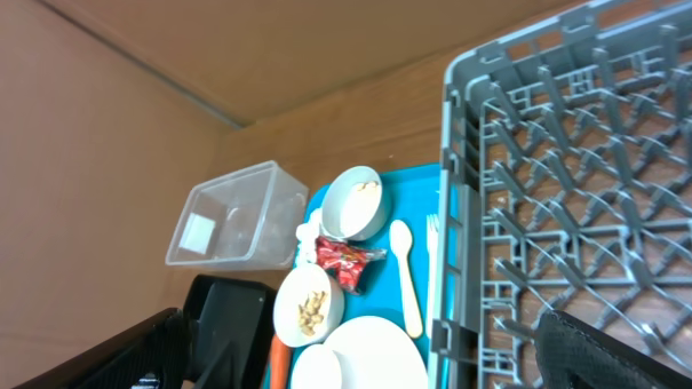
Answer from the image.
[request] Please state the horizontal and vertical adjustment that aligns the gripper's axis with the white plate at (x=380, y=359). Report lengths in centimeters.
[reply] The gripper should go 2.1 cm to the right and 31.4 cm down.
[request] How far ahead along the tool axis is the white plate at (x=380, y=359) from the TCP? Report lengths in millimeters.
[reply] Roughly 265 mm.
